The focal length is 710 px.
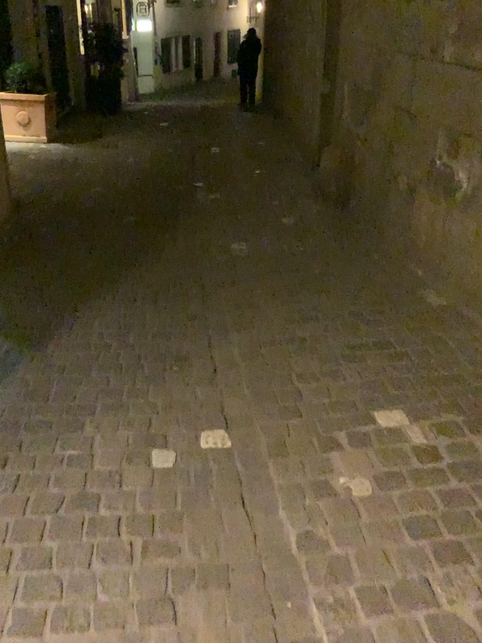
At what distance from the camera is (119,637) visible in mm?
1694

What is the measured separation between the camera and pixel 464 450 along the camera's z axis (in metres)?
2.37

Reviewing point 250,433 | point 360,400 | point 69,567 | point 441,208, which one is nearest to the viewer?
point 69,567

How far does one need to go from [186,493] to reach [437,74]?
2515 mm

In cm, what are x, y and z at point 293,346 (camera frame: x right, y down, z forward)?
(23, 11, 313)

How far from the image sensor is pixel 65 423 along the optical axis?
2.52m

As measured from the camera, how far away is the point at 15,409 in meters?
2.59

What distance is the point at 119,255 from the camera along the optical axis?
13.8 ft

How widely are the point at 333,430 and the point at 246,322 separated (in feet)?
3.19

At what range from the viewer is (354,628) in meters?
1.74

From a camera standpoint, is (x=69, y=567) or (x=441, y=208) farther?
(x=441, y=208)

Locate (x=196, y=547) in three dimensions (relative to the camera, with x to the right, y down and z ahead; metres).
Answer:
(-0.12, 0.61, 1.98)

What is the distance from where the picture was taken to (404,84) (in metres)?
4.00

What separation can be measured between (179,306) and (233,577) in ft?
6.02

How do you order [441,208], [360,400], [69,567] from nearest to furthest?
[69,567]
[360,400]
[441,208]

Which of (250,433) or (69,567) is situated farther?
(250,433)

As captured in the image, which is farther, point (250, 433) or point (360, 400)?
point (360, 400)

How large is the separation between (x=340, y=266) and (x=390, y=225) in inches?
21.1

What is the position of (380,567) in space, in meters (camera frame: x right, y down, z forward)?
(0.37, 0.64, 1.91)

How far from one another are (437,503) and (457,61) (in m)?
2.19

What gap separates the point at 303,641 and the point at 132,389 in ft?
4.23

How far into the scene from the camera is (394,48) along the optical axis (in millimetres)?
4120

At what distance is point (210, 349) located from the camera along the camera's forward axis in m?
3.11
